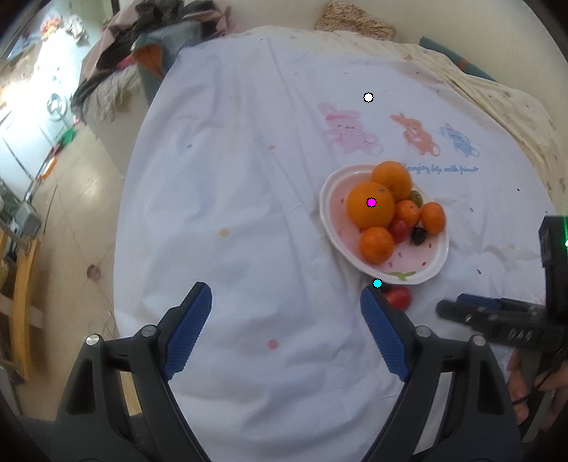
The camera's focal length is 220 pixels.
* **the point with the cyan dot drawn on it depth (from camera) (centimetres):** 23.0
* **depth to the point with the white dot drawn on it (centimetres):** 44.1
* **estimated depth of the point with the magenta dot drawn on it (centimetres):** 24.2
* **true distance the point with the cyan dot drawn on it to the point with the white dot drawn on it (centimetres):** 45.0
